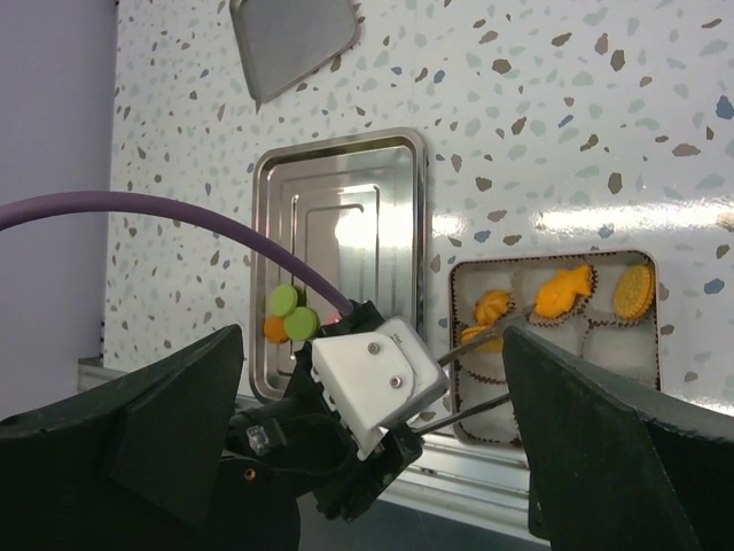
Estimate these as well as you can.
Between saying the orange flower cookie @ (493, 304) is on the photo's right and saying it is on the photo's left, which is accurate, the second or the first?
the first
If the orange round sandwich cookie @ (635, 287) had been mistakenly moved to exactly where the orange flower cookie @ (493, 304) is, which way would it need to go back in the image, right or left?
right
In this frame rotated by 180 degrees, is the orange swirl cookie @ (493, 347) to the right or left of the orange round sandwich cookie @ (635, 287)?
right
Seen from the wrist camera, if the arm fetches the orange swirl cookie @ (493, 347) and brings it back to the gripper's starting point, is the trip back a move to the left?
yes
